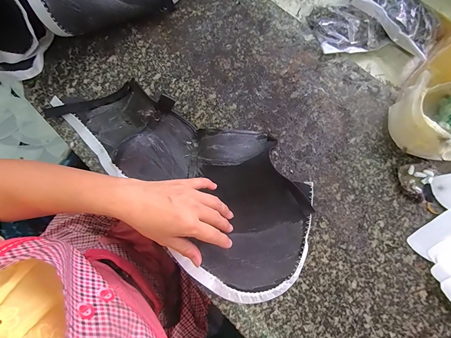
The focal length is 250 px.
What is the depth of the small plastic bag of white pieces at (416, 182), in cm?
32.3
